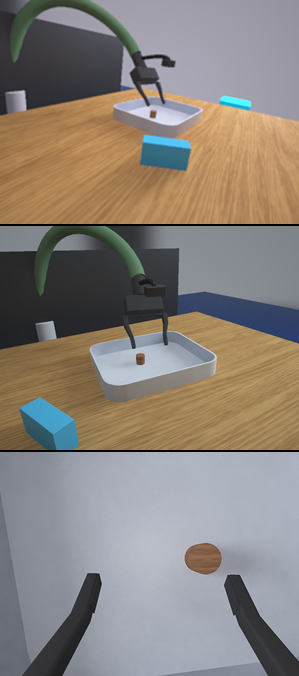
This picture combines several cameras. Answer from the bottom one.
the surface at x=25, y=476 distance from lens: 169 millimeters
depth of the surface at x=240, y=572: 174 millimeters
d(the cylinder seen at x=203, y=558, the tray seen at x=144, y=557): 49 millimeters
depth at the tray seen at x=144, y=557: 173 millimeters
the cylinder seen at x=203, y=558 observed depth: 150 millimeters
